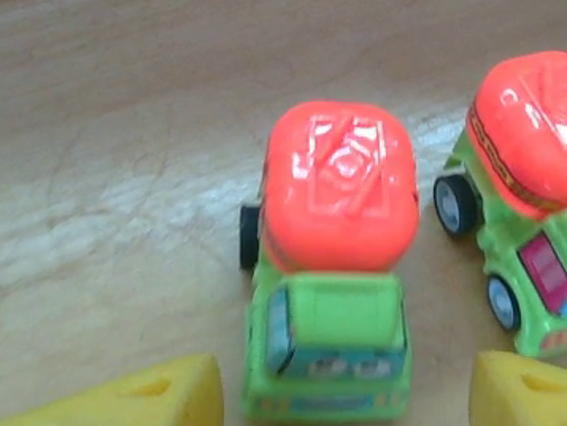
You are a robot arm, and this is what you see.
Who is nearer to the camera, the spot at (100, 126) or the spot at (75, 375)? the spot at (75, 375)
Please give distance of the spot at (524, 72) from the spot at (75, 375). around 3.9 inches
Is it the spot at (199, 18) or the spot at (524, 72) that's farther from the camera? the spot at (199, 18)
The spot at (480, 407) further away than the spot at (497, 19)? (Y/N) N
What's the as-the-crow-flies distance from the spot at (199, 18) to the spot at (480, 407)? around 4.5 inches
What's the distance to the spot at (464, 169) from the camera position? around 5.0 inches
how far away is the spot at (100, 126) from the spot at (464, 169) around 3.2 inches
